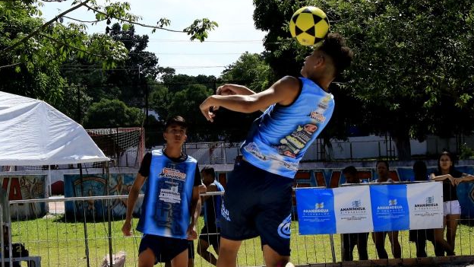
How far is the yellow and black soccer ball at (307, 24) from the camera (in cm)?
519.5
